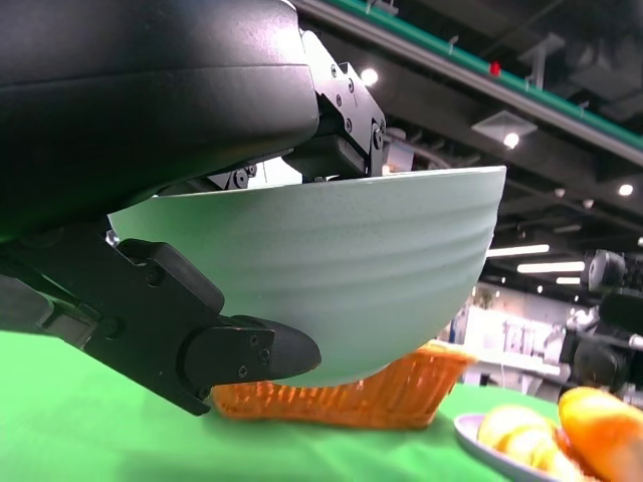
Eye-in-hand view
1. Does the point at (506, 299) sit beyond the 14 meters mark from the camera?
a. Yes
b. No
b
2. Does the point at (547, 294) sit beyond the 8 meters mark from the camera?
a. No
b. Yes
a
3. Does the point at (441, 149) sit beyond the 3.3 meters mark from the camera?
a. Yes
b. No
a
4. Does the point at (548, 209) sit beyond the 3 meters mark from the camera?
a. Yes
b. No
a
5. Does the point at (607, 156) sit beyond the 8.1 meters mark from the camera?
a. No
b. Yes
a
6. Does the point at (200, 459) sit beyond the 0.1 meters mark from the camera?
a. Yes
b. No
a
